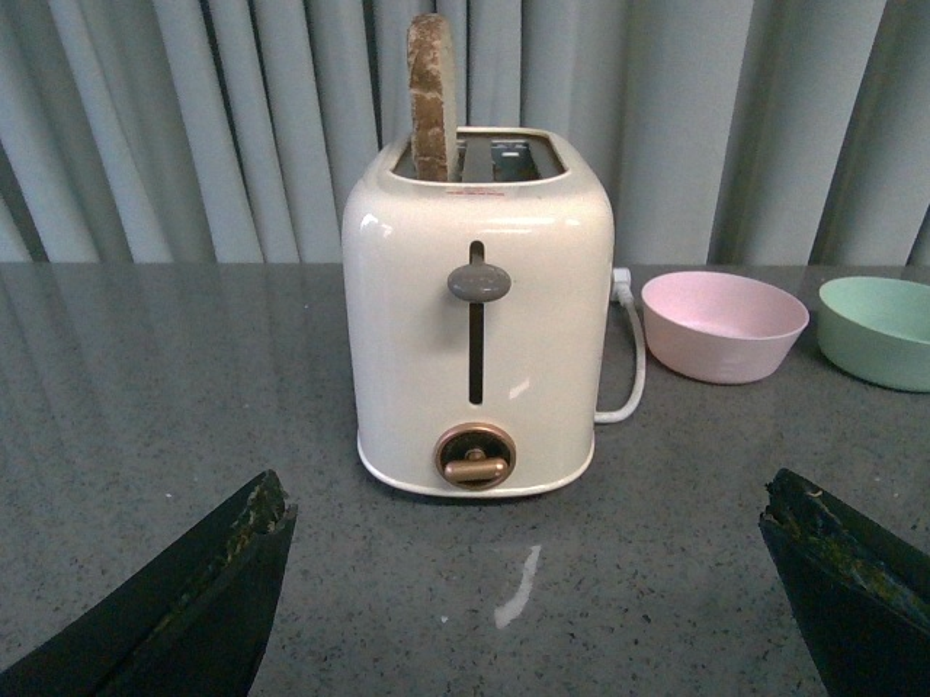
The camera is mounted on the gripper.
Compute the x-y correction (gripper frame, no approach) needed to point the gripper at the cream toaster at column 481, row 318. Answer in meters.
0.003 meters left, then 0.042 meters down
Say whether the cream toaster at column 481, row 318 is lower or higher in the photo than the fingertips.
higher
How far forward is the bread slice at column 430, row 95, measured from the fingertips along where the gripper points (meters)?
0.235 meters
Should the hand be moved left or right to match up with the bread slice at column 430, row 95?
left
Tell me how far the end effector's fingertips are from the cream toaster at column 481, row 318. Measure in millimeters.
147 millimeters
